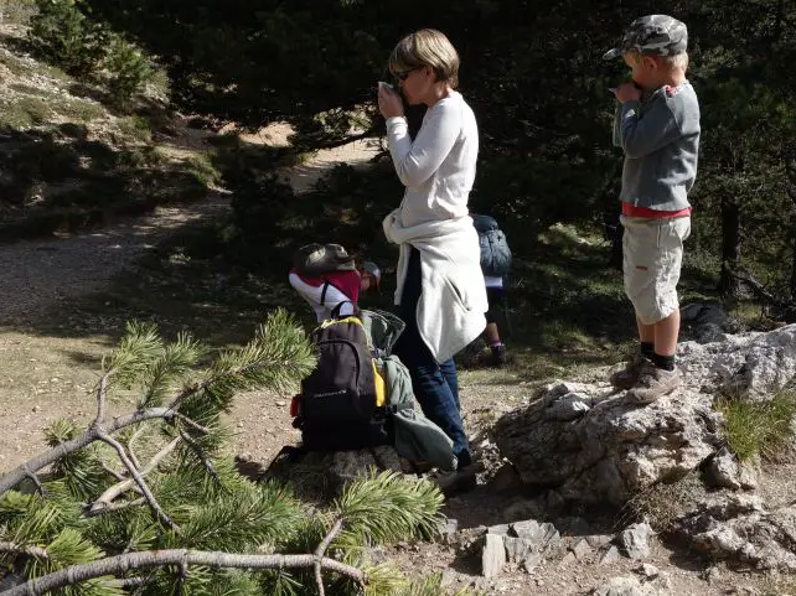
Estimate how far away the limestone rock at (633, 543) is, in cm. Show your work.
Endpoints: (636, 522), (636, 559)
Real span ≈ 14.7 cm
Span in the image = 559 − 522 = 37 px
Focal length ≈ 850 px
Depth = focal length × real span / span in the image = 850 × 14.7 / 37 = 337.7 cm
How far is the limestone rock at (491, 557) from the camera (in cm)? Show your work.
Endpoints: (490, 530), (491, 578)
Real span ≈ 18.5 cm
Span in the image = √((491 − 490)² + (578 − 530)²) = 48 px
Depth = focal length × real span / span in the image = 850 × 18.5 / 48 = 327.6 cm
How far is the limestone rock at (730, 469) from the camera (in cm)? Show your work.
Endpoints: (702, 469), (757, 470)
Real span ≈ 23.4 cm
Span in the image = √((757 − 702)² + (470 − 469)²) = 55 px
Depth = focal length × real span / span in the image = 850 × 23.4 / 55 = 361.6 cm
